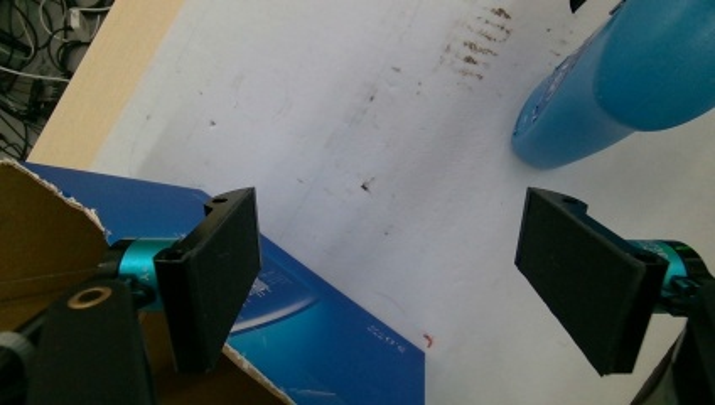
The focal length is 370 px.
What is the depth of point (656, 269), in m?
0.063
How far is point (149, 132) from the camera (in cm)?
35.0
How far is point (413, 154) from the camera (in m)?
0.305
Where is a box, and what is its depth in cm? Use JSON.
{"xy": [324, 356], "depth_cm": 19.5}
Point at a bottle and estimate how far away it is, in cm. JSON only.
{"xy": [634, 83], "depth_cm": 13.7}
